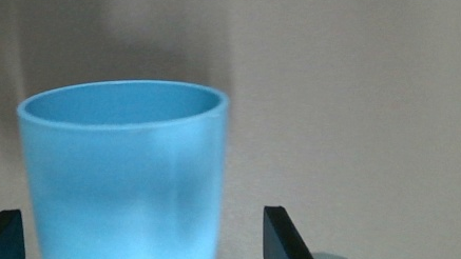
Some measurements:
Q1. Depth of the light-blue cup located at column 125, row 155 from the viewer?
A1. 0.122 metres

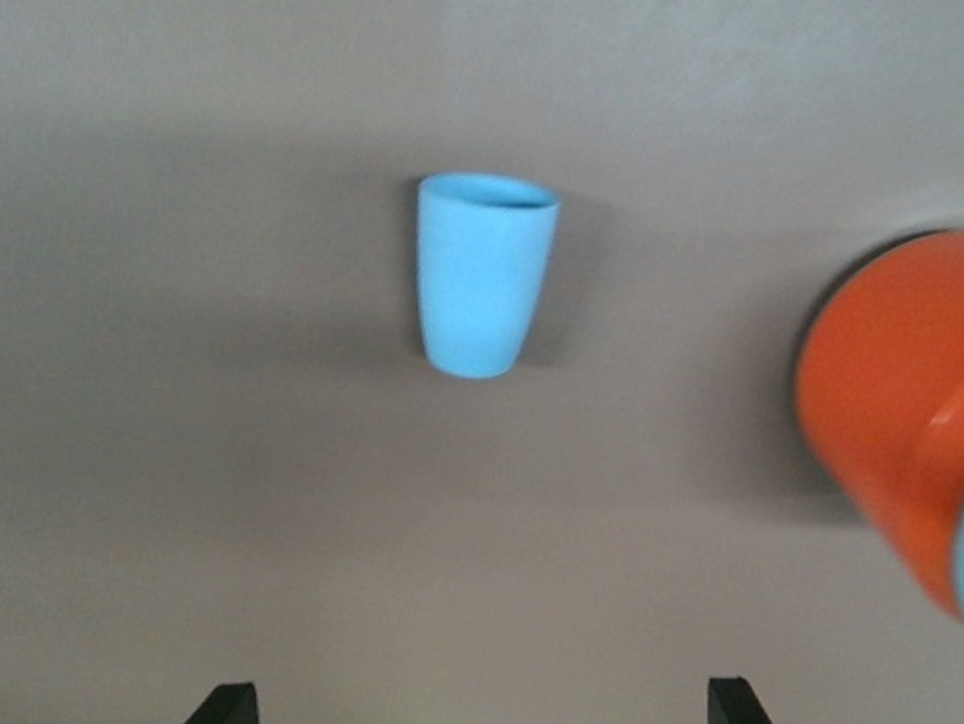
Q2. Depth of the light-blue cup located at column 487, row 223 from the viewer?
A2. 0.401 metres

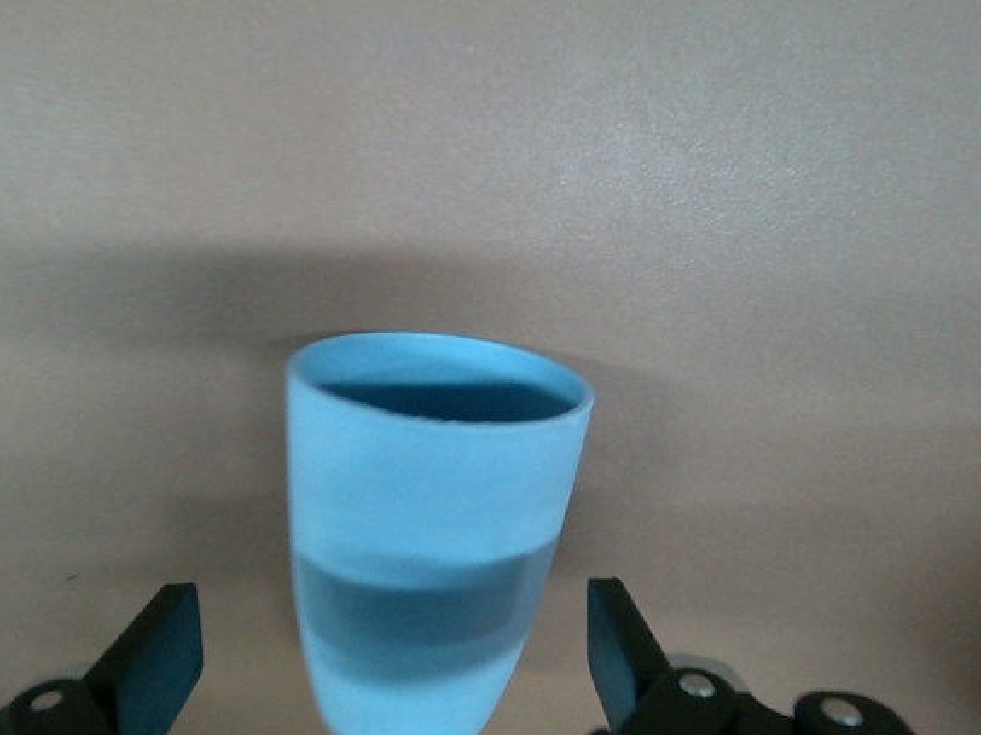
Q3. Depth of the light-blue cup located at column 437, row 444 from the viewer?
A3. 0.147 metres

